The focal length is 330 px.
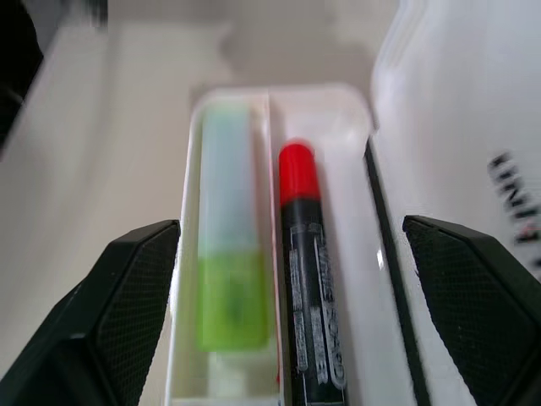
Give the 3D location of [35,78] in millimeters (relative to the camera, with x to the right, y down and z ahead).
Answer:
(-147, -80, 210)

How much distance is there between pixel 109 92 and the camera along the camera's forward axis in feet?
0.651

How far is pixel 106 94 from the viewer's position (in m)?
0.198

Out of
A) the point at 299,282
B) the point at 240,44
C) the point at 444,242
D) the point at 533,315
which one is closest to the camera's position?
the point at 533,315

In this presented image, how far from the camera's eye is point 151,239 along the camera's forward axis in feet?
0.263

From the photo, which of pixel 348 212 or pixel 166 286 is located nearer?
pixel 166 286

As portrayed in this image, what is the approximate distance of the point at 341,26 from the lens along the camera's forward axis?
0.211 metres

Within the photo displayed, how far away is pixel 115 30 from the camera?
0.751 ft

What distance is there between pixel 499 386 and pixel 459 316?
0.015 meters

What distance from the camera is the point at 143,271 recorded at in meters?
0.074

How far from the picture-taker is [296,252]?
0.133 metres

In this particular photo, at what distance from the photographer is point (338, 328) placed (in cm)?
12.2

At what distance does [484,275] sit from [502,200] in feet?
0.144

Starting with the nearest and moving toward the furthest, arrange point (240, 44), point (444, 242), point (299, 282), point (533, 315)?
point (533, 315) < point (444, 242) < point (299, 282) < point (240, 44)

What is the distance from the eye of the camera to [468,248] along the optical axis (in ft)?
0.237

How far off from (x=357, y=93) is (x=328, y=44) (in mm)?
52

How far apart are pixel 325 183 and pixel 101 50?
0.577 feet

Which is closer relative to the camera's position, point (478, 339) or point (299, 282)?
point (478, 339)

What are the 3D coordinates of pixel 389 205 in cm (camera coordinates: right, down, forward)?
(5.7, 0.1, 15.1)

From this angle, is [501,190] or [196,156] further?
[196,156]

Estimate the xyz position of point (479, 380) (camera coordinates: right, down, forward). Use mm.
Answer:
(43, 36, 66)

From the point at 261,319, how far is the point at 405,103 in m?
0.117
